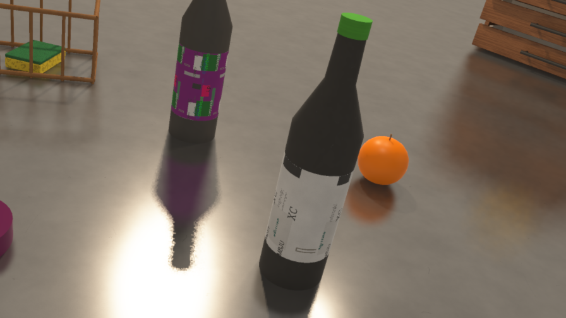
Input: How much farther off is point (553, 51) than the sponge at (40, 57)? Answer in millimetres. Format: JSON
Output: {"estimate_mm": 734}
Input: Can you tell if point (6, 223) is closer to the camera than point (383, 159)? Format: JSON
Output: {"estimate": true}
Input: Report the depth value at the bottle at (317, 167). Answer in millimetres. Format: JSON
Output: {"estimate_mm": 554}
